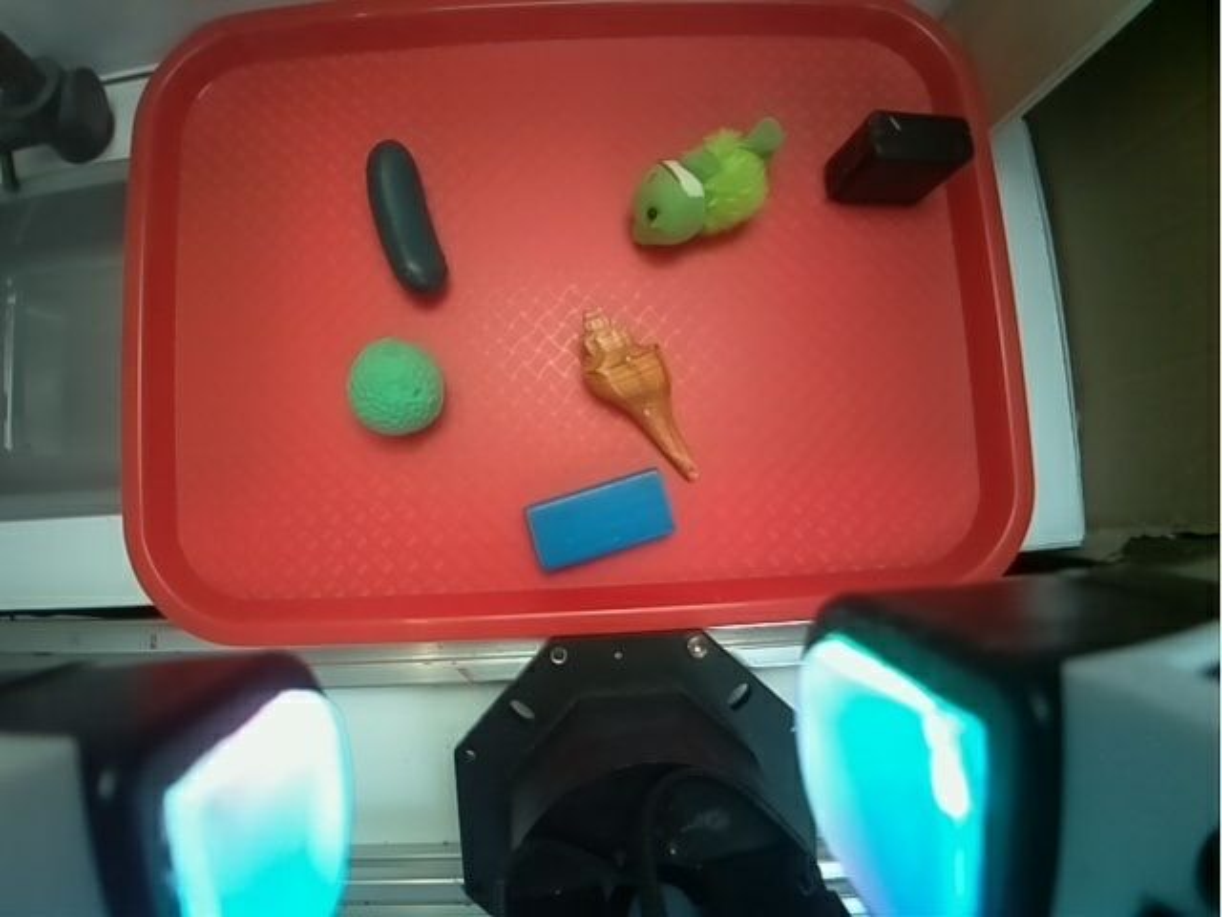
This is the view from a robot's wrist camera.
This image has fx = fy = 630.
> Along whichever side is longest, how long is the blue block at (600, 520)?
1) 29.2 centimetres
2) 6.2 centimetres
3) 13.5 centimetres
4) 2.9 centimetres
2
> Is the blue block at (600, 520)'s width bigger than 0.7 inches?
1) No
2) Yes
2
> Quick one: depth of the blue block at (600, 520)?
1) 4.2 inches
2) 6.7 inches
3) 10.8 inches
3
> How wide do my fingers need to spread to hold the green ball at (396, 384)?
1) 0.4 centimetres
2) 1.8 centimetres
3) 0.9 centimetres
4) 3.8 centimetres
4
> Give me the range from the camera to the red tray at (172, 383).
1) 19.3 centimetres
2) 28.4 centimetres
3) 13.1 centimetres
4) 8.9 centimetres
2
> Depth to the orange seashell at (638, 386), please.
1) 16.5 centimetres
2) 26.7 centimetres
2
